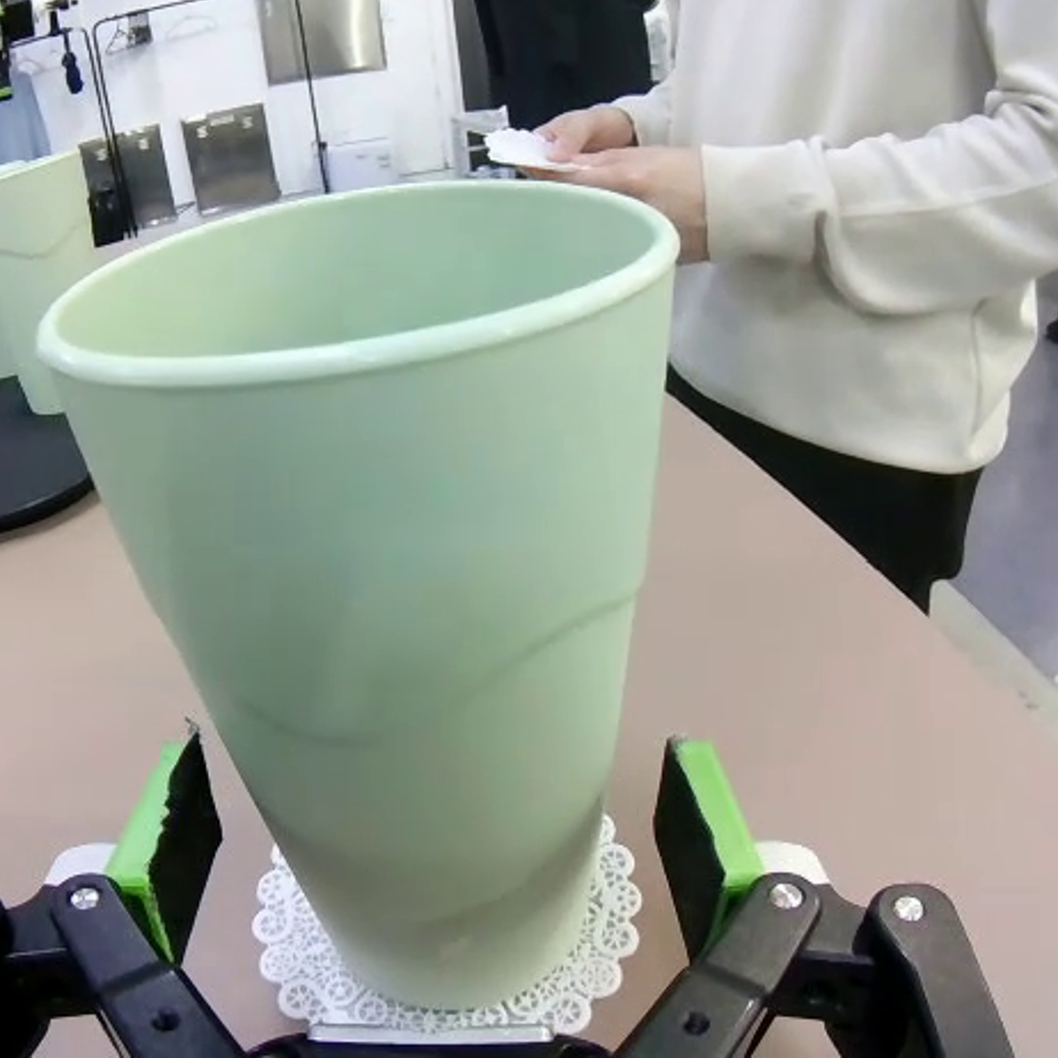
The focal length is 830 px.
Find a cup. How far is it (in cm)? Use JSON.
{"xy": [362, 415], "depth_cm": 7.6}
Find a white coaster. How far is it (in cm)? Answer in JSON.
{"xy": [303, 965], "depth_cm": 18.4}
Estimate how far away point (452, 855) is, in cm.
12.4
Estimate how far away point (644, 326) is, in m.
0.09
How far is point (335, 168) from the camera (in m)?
3.89
